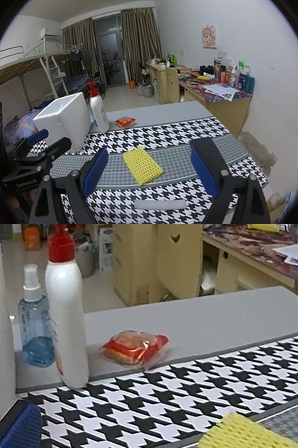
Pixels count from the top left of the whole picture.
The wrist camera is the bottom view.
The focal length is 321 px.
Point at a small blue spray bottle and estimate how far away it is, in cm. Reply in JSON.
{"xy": [36, 321], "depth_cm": 36.2}
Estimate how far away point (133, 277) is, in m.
1.932
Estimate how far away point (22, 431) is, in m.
0.091
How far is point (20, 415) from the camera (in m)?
0.094
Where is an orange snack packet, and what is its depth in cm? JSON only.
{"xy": [134, 347], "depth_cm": 40.3}
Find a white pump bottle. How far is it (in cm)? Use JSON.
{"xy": [65, 305], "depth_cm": 30.6}
